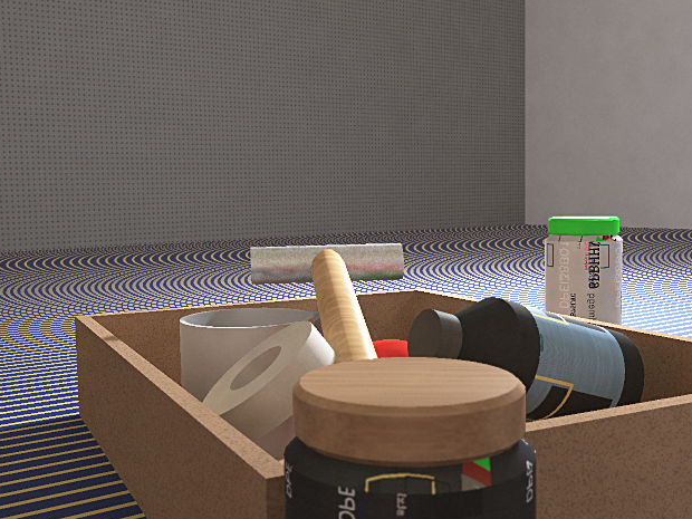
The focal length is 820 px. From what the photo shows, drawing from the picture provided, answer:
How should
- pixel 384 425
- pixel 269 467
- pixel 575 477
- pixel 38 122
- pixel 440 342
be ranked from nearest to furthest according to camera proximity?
pixel 384 425 < pixel 269 467 < pixel 575 477 < pixel 440 342 < pixel 38 122

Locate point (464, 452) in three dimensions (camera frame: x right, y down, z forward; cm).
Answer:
(2.9, 4.7, 20.1)

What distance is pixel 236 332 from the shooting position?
19.24 inches

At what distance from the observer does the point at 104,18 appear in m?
2.669

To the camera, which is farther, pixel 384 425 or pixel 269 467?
pixel 269 467

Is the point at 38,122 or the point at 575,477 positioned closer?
the point at 575,477

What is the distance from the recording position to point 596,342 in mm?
442

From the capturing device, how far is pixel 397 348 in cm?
45.1

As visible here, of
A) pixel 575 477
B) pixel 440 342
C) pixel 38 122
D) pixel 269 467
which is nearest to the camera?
pixel 269 467

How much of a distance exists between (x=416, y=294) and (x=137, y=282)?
37.09 inches

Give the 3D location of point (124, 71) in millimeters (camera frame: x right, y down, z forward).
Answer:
(-732, -619, 2716)

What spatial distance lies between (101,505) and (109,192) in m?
2.392

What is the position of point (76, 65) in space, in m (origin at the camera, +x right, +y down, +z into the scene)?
(-0.862, -0.621, 2.627)

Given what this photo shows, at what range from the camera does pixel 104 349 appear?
50.4cm

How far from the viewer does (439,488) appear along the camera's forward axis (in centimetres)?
19.8

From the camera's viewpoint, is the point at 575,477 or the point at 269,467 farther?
the point at 575,477

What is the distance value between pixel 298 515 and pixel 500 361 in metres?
0.216

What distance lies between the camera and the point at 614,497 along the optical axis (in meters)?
0.320

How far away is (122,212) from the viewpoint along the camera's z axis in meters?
2.739

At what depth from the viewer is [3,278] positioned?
66.65 inches

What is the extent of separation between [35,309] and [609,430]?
1.051m

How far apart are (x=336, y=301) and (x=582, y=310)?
32.2 cm

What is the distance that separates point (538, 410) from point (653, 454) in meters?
0.104
